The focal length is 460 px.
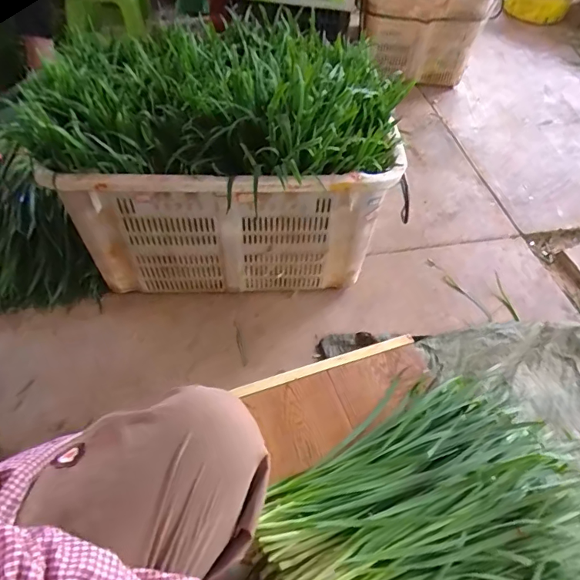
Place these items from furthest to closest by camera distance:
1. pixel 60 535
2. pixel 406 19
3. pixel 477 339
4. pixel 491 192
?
pixel 406 19, pixel 491 192, pixel 477 339, pixel 60 535

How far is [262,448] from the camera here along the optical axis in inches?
17.39

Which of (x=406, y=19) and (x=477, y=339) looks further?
(x=406, y=19)

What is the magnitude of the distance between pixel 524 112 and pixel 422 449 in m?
1.419

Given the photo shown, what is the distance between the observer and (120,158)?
0.797 meters

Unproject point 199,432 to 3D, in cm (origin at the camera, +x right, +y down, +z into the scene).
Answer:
(-8.1, 12.9, 41.8)

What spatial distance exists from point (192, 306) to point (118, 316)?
163 millimetres

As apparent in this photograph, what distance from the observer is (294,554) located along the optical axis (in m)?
0.519

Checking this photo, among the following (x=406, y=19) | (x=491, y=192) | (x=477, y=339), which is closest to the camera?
(x=477, y=339)

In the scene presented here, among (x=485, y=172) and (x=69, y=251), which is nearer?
(x=69, y=251)

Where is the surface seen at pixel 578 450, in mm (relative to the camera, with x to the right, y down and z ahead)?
(544, 304, 856)

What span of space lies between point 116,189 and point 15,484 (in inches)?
20.94

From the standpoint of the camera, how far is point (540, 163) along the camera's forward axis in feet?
4.577

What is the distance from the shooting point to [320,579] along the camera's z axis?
49.3cm

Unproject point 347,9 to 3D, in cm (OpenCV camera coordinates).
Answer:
(18.1, -87.8, 142.0)

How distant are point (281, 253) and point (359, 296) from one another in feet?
0.749

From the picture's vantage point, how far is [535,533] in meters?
0.534

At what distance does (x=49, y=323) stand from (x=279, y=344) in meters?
0.492

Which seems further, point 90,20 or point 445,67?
point 445,67

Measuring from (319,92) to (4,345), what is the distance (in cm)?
81.5

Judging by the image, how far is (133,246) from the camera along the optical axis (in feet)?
3.028

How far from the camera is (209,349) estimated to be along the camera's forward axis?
3.199 feet

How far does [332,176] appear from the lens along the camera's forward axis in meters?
0.793
